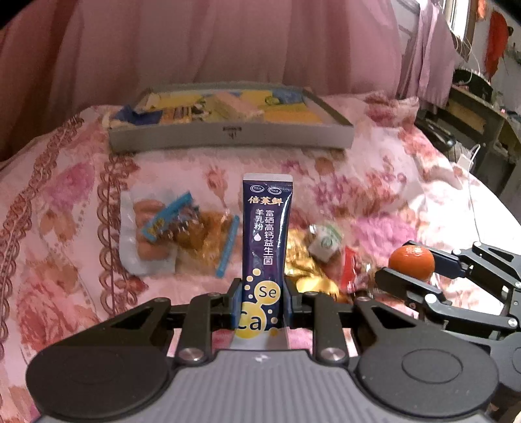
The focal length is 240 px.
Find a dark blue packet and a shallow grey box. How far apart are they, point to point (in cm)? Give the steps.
Dark blue packet: pixel (266, 193), depth ≈ 18.7 cm
Shallow grey box: pixel (335, 132), depth ≈ 31.5 cm
Gap in the image plane ≈ 14.7 cm
Depth gap = 31.5 − 18.7 = 12.8 cm
Distance = √(gap in the image plane² + depth gap²) = √(14.7² + 12.8²) = 19.5 cm
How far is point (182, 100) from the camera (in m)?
0.429
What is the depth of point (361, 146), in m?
0.393
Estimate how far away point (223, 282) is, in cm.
22.7
